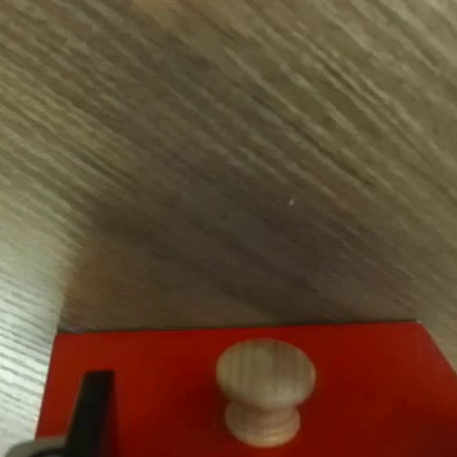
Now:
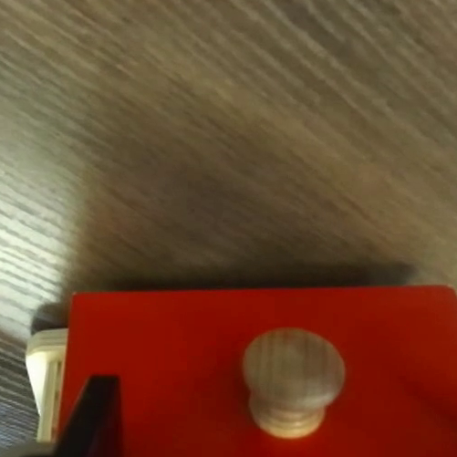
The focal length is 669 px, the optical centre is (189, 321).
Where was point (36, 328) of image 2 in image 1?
out of view
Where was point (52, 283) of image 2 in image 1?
out of view
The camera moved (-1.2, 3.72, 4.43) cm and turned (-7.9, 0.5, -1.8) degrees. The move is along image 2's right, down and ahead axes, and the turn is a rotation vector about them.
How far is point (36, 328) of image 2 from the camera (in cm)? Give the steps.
Match in image 1: out of view, so can't triangulate
Depth ≈ 23.7 cm
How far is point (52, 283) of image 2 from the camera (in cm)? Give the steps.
Match in image 1: out of view, so can't triangulate
Depth ≈ 22.1 cm
